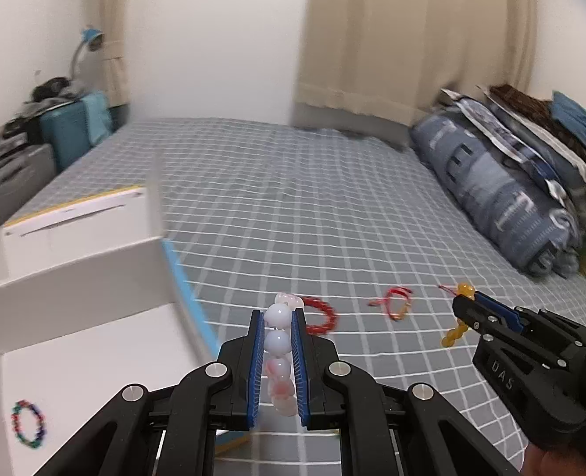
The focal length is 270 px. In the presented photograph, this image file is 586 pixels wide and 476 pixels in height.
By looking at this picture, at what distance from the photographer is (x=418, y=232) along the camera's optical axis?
674 mm

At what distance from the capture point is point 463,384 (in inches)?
11.96

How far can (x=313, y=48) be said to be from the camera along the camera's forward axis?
917 millimetres

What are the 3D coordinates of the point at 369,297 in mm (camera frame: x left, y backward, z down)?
(-130, -436, 99)

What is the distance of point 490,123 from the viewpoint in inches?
27.87

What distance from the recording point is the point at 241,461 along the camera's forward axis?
203mm

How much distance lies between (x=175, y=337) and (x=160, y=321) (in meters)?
0.036

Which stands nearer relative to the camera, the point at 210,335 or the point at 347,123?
the point at 210,335

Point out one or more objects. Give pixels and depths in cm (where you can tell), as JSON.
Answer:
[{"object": "white box", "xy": [59, 275], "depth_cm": 22.6}, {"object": "pink bracelet", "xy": [280, 353]}]

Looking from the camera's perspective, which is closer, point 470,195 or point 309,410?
point 309,410

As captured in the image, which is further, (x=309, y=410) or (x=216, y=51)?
(x=216, y=51)

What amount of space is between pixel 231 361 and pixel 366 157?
1.085 m

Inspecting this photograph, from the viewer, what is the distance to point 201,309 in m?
0.365

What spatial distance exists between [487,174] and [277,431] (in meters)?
0.912

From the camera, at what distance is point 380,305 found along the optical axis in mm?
422

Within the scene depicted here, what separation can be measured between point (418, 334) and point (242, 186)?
0.587 meters

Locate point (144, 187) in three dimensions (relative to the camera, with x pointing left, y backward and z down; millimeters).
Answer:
(301, -484, -108)

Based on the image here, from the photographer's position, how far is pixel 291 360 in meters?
0.112
